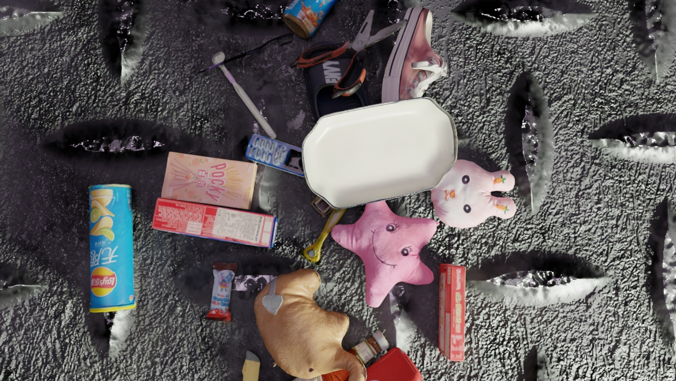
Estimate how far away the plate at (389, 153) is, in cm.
80.7
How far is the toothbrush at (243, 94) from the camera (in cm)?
88.6
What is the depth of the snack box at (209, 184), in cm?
86.5
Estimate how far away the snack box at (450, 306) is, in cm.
82.1
